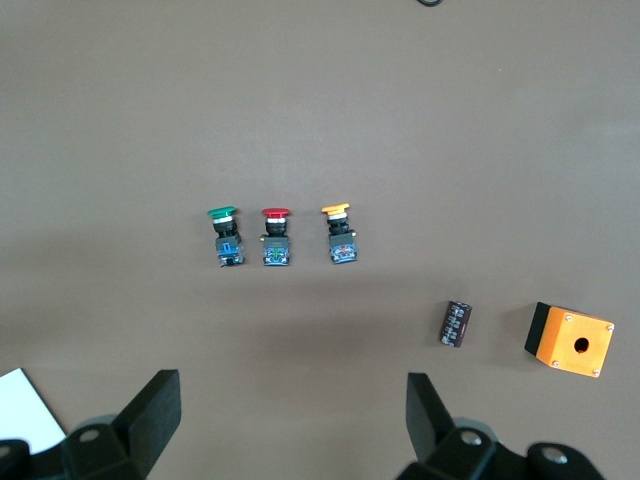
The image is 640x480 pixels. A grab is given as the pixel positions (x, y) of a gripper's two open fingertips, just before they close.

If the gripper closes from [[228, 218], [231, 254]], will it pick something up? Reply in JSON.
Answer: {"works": false, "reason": "too_narrow"}

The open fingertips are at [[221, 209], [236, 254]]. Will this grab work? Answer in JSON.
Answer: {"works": false, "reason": "finger_hits_object"}

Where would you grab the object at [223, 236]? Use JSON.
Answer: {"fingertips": [[212, 239], [247, 232]]}

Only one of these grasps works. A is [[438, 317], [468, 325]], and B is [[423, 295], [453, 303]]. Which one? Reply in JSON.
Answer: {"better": "A", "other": "finger_hits_object"}

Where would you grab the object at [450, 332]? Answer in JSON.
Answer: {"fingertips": [[436, 313], [469, 332]]}

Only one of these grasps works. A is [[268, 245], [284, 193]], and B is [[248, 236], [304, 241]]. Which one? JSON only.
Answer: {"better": "B", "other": "finger_hits_object"}

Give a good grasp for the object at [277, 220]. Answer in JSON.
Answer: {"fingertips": [[256, 236], [296, 237]]}

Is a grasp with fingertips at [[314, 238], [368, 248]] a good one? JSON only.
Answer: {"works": true}

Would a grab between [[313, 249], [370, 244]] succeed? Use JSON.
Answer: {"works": true}

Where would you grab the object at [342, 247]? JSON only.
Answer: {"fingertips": [[321, 236], [360, 229]]}

